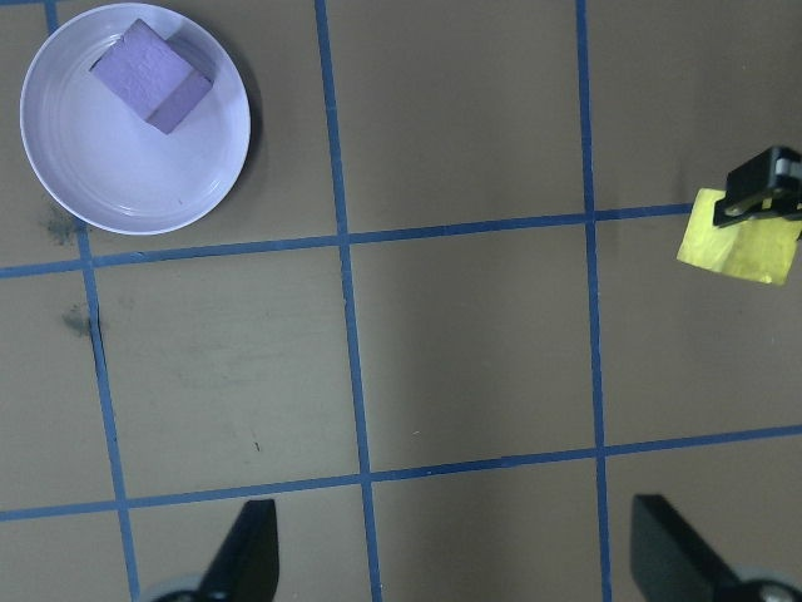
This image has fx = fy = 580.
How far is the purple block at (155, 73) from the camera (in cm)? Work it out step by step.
True size ≈ 5.7 cm
Edge pixels: (128, 103), (175, 51)
Size in pixels = √((175 - 128)² + (103 - 51)²) = 70 px
Depth = focal length · true size / size in pixels = 580 · 5.7 / 70 = 47.2 cm
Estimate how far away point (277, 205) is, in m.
0.546
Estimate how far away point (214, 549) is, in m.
0.576
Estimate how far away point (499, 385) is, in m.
0.575
